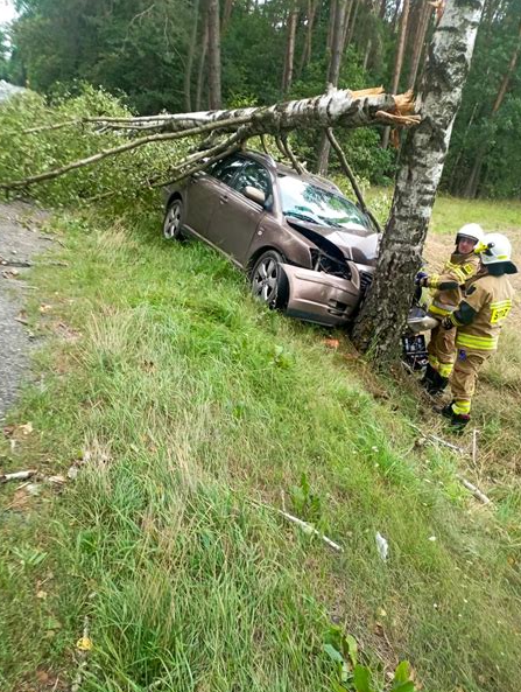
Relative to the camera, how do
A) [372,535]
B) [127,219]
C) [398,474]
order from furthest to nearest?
1. [127,219]
2. [398,474]
3. [372,535]

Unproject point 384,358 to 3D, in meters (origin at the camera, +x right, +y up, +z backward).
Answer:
(1.26, -0.13, -5.24)

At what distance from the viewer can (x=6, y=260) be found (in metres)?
5.02

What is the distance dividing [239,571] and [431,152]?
4025 millimetres

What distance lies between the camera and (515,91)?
2563 cm

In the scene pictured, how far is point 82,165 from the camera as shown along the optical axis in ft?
22.7

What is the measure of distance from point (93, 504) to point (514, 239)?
16928 mm

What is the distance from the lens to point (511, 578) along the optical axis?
306 cm

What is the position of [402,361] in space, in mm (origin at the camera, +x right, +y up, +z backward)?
(1500, -161, -5432)

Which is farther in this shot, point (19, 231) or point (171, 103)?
point (171, 103)

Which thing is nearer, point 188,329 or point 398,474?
point 398,474

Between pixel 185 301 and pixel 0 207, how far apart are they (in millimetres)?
3695

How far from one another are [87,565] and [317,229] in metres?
4.45

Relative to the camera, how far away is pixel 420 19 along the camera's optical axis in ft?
72.9

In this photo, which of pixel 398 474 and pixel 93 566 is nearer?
pixel 93 566

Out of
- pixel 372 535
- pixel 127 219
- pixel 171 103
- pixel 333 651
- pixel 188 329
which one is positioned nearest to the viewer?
pixel 333 651

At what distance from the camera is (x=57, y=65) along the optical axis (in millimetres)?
25013

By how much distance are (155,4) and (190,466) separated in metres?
18.8

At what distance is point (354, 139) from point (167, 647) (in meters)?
22.0

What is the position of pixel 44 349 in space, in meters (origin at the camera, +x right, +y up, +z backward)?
(-1.46, -0.02, -3.49)

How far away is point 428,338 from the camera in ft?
21.2

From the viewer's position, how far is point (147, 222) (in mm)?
7549

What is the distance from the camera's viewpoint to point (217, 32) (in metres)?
13.5
